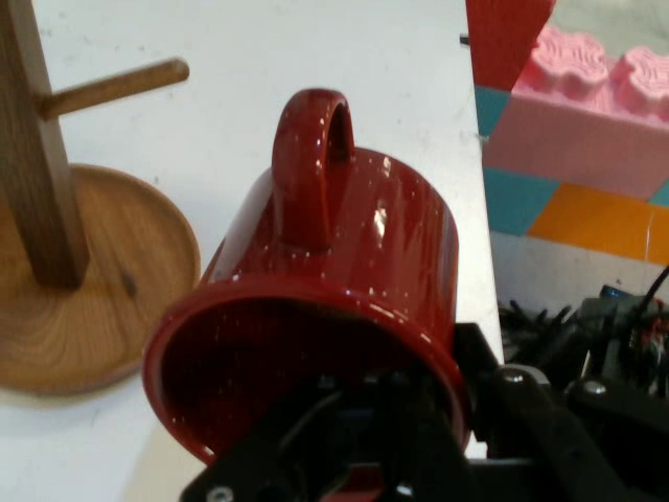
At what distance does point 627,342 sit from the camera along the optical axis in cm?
73.1

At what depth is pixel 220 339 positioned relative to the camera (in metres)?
0.200

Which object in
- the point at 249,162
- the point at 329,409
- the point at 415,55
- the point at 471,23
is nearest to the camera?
the point at 329,409

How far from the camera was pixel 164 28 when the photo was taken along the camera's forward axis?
1.688 feet

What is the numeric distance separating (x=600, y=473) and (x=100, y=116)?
0.425 meters

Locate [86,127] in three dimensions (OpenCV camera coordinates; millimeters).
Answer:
(-172, -85, 439)

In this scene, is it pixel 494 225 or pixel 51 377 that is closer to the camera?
pixel 51 377

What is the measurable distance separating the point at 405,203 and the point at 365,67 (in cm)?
38.1

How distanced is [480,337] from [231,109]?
13.94 inches

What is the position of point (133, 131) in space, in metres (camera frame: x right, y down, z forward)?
(-0.141, -0.083, 0.445)

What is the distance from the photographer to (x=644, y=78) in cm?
98.5

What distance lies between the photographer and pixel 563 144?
1.056 metres

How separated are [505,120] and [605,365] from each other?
0.448m

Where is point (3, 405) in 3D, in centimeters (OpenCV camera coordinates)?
(-16.8, 7.9, 32.3)

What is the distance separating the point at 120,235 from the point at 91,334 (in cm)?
6.5

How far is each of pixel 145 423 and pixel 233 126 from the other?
0.745 ft

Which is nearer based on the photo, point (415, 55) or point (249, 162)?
point (249, 162)

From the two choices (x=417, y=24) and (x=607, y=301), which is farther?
(x=607, y=301)

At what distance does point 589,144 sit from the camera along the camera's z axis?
1.050 m

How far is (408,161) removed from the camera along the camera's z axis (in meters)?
0.476

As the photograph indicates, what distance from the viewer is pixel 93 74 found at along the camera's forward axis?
470 mm

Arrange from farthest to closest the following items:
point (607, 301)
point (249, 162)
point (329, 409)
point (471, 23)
point (471, 23)
point (607, 301)
point (249, 162)
point (329, 409)

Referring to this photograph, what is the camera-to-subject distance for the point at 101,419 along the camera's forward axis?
32.7cm
